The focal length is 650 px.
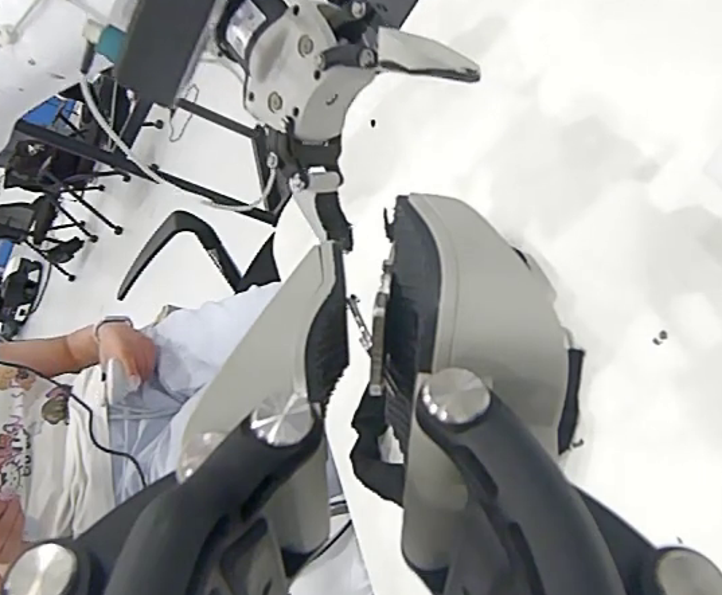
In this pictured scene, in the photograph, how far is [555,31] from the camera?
0.488 meters

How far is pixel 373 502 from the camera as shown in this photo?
0.527 meters

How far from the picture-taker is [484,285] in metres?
0.102

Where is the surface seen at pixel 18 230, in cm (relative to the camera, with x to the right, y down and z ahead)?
(-257.2, -49.0, 478.8)

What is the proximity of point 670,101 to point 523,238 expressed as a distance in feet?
0.448

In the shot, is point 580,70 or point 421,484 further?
point 580,70

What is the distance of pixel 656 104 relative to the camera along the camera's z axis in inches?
15.65

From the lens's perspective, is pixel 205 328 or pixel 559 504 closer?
pixel 559 504

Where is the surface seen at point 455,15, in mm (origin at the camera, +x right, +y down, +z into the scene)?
(87, -276, 608)

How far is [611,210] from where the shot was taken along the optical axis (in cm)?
40.7

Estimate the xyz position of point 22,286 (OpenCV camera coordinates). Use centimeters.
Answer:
(-264.6, -7.6, 501.7)

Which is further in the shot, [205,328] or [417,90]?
[205,328]

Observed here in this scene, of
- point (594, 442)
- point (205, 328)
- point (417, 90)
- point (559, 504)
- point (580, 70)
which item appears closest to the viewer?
point (559, 504)

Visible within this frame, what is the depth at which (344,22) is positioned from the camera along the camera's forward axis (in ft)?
1.134

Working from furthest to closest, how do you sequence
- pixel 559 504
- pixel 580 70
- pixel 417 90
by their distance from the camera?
1. pixel 417 90
2. pixel 580 70
3. pixel 559 504

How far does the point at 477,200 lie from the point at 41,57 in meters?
0.337

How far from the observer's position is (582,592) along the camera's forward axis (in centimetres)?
6.7

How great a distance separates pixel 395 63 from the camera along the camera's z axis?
13.09 inches

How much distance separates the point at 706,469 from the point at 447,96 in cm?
39.4

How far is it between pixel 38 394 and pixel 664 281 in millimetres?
928

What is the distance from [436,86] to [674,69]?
257 mm

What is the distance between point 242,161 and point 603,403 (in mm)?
2756

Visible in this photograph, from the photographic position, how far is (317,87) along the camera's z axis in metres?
0.351
